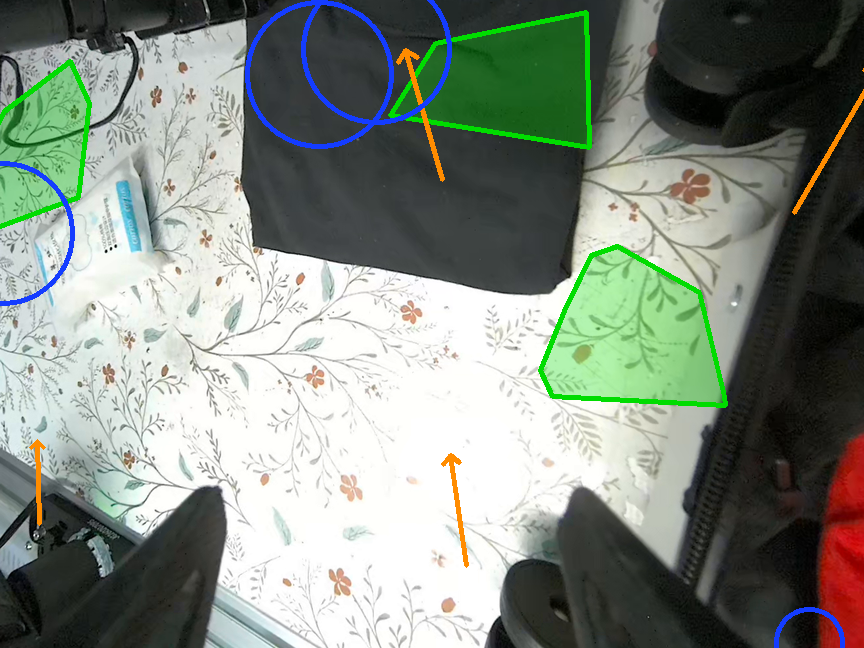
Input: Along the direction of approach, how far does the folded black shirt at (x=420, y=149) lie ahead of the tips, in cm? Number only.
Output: 19.8
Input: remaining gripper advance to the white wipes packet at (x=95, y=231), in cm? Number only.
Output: 29.3
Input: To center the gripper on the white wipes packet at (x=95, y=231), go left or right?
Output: left
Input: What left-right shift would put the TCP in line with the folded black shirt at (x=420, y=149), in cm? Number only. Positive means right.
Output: 1.9
